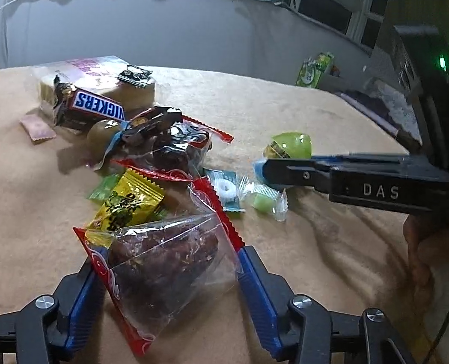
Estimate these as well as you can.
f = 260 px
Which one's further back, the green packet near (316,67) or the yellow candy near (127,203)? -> green packet
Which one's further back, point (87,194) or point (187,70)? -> point (187,70)
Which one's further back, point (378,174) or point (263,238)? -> point (263,238)
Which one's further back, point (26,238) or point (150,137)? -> point (150,137)
